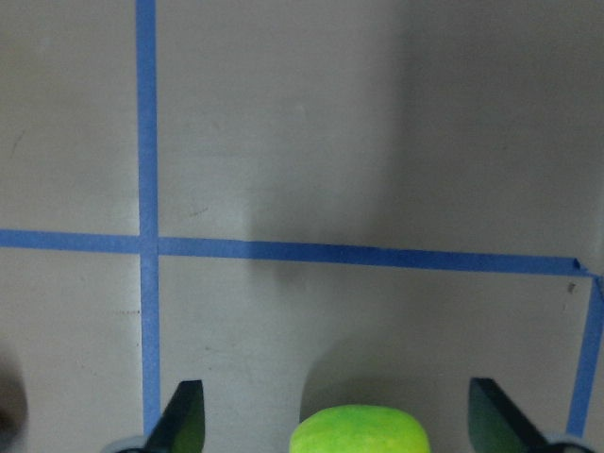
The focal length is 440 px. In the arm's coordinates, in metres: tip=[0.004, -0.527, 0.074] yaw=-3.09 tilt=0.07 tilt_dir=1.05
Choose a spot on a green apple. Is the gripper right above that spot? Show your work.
Green apple: pixel (355, 428)
Going straight down, the gripper lands at: (333, 311)
Gap right in the picture ≈ 0.010 m
Gap up in the picture ≈ -0.044 m
Picture right, in the arm's axes = (cos(yaw), sin(yaw)) = (cos(-3.09), sin(-3.09)) = (-0.999, -0.052)
Picture up, in the arm's axes = (-sin(yaw), cos(yaw)) = (0.052, -0.999)
Move = gap right × picture right + gap up × picture up = 0.010 × (-0.999, -0.052) + (-0.044) × (0.052, -0.999) = (-0.012, 0.043) m
Goal = tip + move = (0.004, -0.527) + (-0.012, 0.043) = (-0.008, -0.484) m
Distance to move = √((-0.012)² + 0.043²) = 0.045 m
Lined up (within 0.02 m)? 0.045 ≥ 0.02, so no
